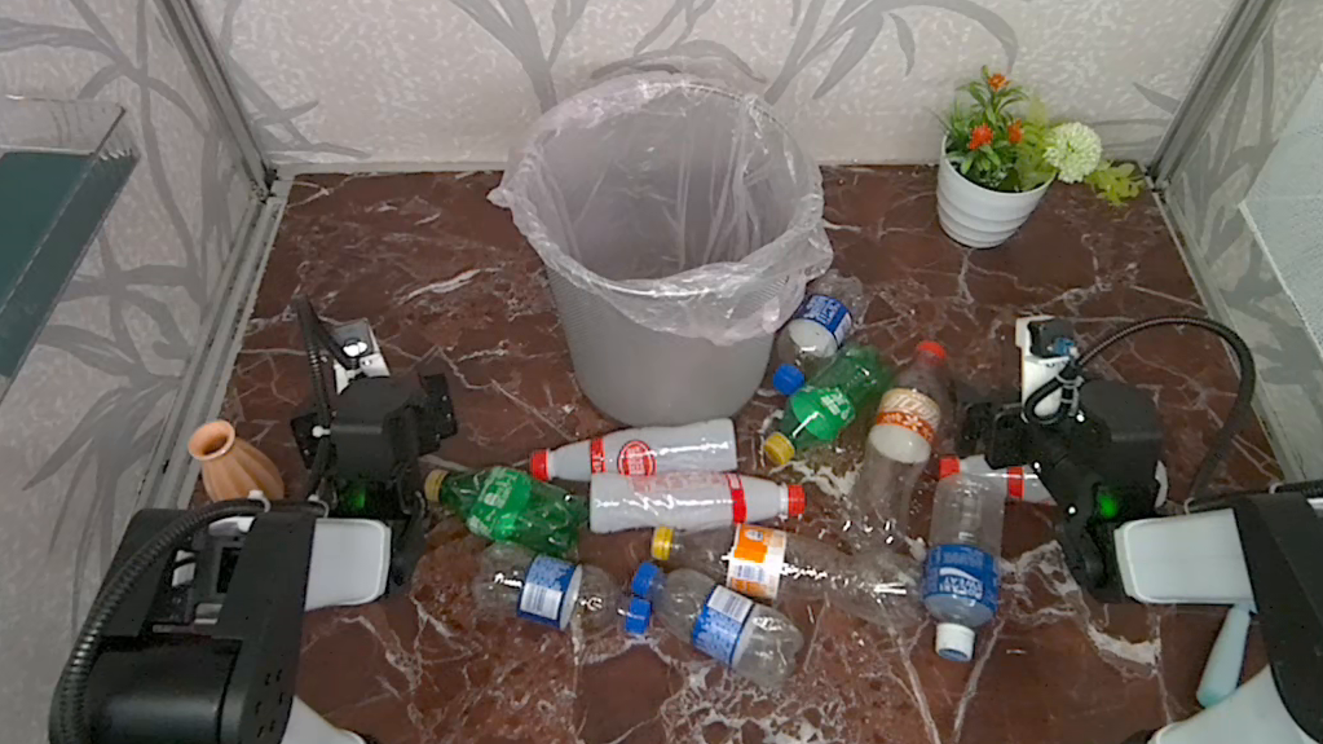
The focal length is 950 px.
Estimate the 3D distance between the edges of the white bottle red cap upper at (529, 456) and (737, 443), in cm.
20.6
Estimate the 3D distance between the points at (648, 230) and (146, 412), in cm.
57.8
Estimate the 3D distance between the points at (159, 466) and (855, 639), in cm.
74.7
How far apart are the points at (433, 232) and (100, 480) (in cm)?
43.6
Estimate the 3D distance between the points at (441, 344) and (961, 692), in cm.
62.7
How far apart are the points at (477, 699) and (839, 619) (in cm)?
32.9
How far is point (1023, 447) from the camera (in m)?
0.846
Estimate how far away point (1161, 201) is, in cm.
124.6
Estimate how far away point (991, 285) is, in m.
1.121
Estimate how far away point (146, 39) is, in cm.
103.1
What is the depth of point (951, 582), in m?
0.833
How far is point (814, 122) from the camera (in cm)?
122.2
